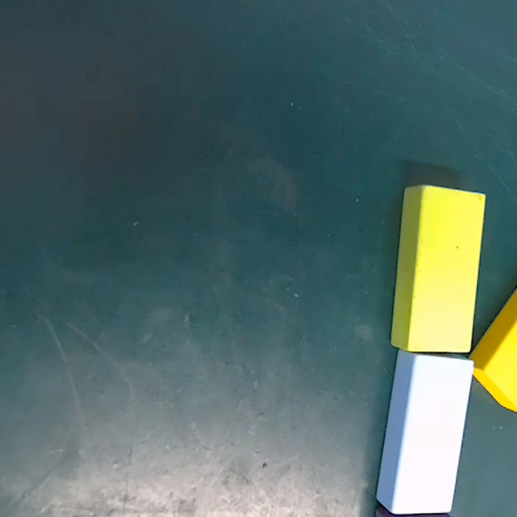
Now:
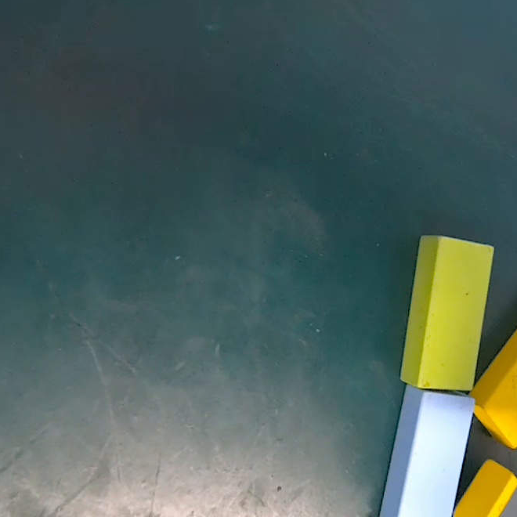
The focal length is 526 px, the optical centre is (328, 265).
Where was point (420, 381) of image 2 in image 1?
[411, 344]
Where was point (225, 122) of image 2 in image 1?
[178, 75]
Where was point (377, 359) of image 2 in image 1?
[364, 323]
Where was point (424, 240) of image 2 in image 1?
[409, 191]
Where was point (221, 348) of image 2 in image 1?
[190, 319]
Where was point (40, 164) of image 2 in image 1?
out of view
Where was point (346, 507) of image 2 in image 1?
[340, 483]
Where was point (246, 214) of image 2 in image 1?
[208, 173]
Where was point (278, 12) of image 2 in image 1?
out of view
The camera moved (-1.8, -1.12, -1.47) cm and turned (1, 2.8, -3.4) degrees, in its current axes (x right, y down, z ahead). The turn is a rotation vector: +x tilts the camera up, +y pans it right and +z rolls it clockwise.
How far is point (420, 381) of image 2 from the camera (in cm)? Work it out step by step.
Match in image 1: (411, 344)
Lens distortion: small, but non-square pixels can throw off triangulation
Estimated depth: about 21.5 cm
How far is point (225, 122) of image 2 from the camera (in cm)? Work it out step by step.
Match in image 1: (178, 75)
Lens distortion: small, but non-square pixels can throw off triangulation
Estimated depth: about 18.5 cm
